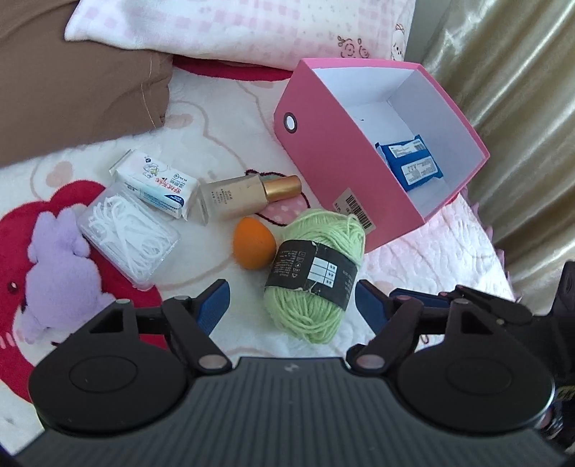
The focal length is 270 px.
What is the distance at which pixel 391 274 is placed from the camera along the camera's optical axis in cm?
30.7

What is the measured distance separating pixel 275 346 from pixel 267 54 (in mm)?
357

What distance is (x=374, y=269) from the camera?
30.1 cm

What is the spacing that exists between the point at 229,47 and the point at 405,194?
0.26 meters

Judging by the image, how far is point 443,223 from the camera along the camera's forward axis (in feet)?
1.27

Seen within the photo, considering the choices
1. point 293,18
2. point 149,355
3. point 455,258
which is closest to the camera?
point 149,355

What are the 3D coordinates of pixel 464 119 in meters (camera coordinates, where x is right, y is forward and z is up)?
(0.293, 0.356, 0.171)

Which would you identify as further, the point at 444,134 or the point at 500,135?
the point at 500,135

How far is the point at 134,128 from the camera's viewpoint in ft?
0.80

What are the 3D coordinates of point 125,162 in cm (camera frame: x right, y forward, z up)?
(-15.7, 21.8, 5.6)

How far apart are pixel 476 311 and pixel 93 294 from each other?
0.24 meters

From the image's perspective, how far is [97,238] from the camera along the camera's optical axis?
0.607 ft

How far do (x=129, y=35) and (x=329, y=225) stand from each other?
0.889ft

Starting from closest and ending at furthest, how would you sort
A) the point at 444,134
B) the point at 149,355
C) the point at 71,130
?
1. the point at 149,355
2. the point at 71,130
3. the point at 444,134

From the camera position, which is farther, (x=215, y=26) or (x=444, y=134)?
(x=444, y=134)

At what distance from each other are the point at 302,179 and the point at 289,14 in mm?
234

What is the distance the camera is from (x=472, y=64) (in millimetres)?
559

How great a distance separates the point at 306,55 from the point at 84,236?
1.239ft

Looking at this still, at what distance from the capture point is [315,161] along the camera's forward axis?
11.35 inches

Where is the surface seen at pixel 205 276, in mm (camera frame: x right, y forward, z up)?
(-77, 233, -50)

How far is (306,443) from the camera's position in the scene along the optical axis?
0.114ft

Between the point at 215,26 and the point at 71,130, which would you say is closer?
the point at 71,130

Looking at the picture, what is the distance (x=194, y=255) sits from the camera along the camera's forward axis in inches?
9.33
